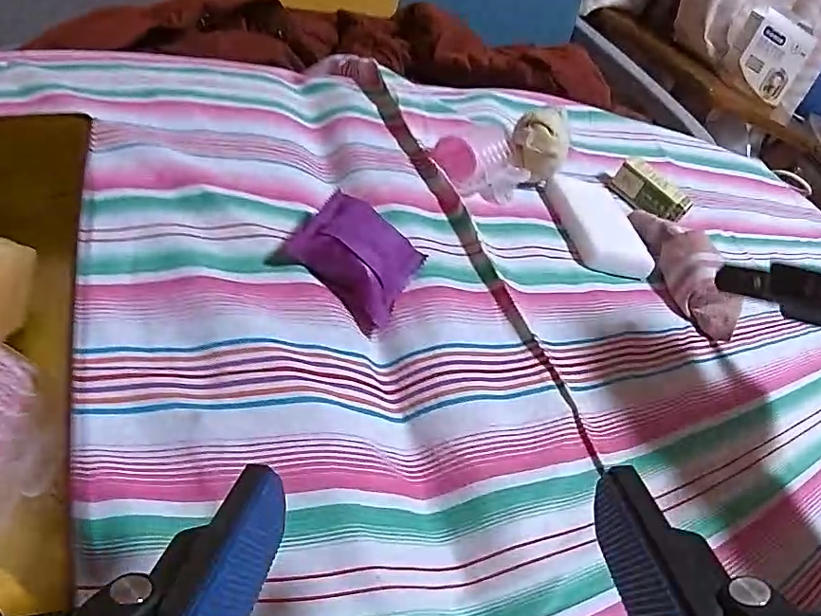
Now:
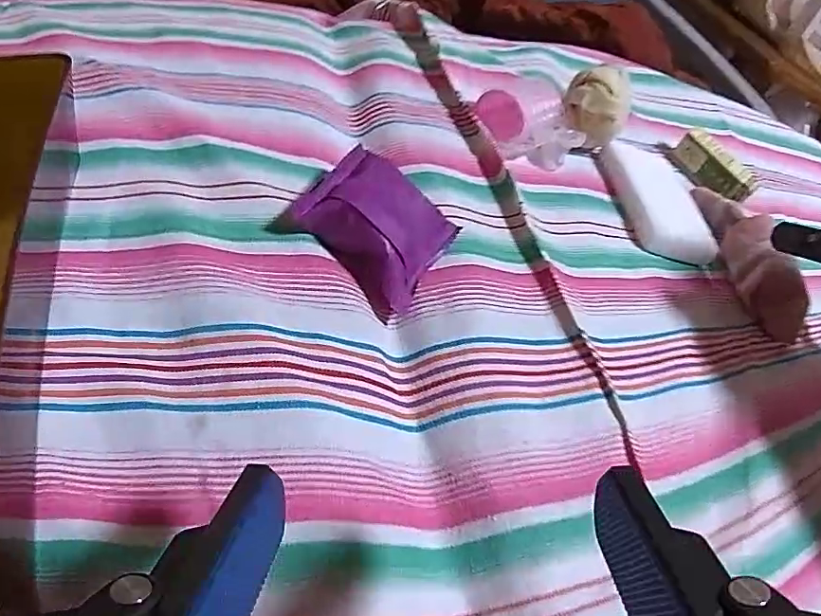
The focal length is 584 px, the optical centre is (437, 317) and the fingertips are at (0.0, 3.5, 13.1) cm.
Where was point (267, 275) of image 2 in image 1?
[270, 299]
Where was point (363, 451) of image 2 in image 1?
[361, 436]
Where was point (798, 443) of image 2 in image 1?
[743, 422]
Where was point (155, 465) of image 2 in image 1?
[191, 453]
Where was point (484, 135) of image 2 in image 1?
[442, 177]
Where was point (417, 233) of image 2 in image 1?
[392, 261]
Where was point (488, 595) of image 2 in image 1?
[472, 549]
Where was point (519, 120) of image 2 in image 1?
[471, 162]
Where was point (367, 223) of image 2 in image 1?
[351, 254]
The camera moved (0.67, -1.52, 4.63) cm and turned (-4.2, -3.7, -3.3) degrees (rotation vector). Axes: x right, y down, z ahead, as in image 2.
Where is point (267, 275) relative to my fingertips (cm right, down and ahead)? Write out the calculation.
In image 1: (270, 299)
Lens distortion: small
With the camera's turn undone = (270, 299) rotated by (4.2, 3.7, 3.3) degrees = (312, 248)
Parallax in x = 312 - 267 = 45 px
Pixels from centre = 312 - 437 = -125 px
Depth = (focal length · move right - pixels from centre · move ahead) / parallax = (584 · 0.67 - (-125) · 4.63) / 45 = (391.28 - (-578.75)) / 45 = 970.03 / 45 = 21.6 cm
Right of the camera ≈ -6.5 cm
Down from the camera ≈ -1.6 cm
From the fingertips = (right, down, depth) - fingertips = (-6.5, -1.6, 21.6) - (0.0, 3.5, 13.1) = (-6.5, -5.1, 8.5) cm
Between the fingers? no
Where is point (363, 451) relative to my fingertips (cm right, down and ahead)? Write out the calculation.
In image 1: (361, 436)
Lens distortion: small
With the camera's turn undone = (361, 436) rotated by (4.2, 3.7, 3.3) degrees = (394, 388)
Parallax in y = 388 - 451 = -63 px
Pixels from centre = 388 - 317 = 71 px
Depth = (focal length · move down - pixels from centre · move ahead) / parallax = (584 · (-1.52) - 71 · 4.63) / (-63) = (-887.68 - 328.73) / (-63) = -1216.41 / (-63) = 19.3 cm
Right of the camera ≈ -2.5 cm
Down from the camera ≈ 4.6 cm
From the fingertips = (right, down, depth) - fingertips = (-2.5, 4.6, 19.3) - (0.0, 3.5, 13.1) = (-2.5, 1.1, 6.2) cm
Between the fingers? no
